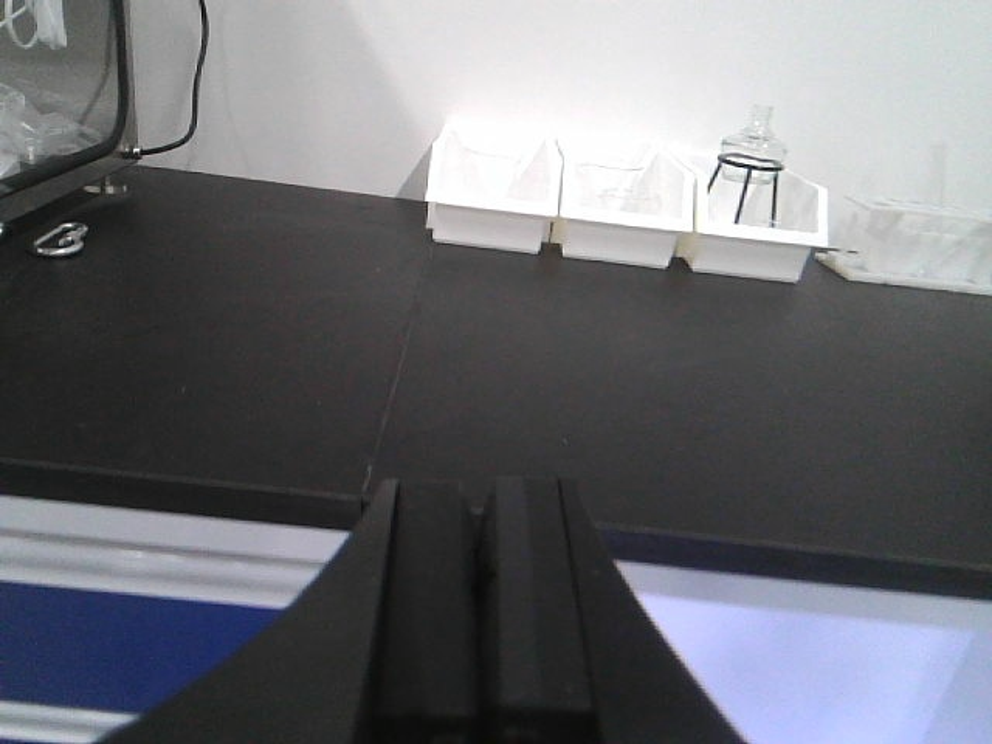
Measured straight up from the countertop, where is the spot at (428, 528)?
About 7.8 inches

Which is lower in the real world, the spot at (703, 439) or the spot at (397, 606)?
The spot at (703, 439)

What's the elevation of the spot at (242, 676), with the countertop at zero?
About 8.1 inches

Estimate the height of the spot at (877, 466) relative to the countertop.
About 0.0 inches

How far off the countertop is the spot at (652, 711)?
About 8.2 inches

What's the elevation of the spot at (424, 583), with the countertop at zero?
About 7.9 inches

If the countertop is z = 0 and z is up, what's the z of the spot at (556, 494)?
About 8.0 inches

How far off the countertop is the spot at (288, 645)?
About 8.1 inches

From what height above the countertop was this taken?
About 10.5 inches

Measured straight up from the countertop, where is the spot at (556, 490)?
About 7.9 inches

